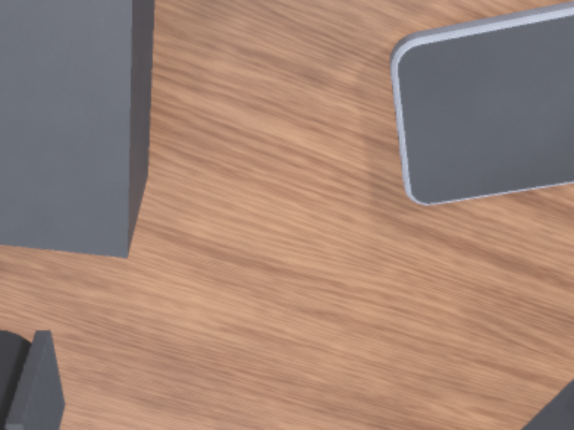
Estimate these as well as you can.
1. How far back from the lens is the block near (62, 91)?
212mm.
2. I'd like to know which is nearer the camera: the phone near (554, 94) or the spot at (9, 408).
The spot at (9, 408).
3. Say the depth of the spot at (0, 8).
196mm.
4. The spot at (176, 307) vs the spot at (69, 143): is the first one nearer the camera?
No.
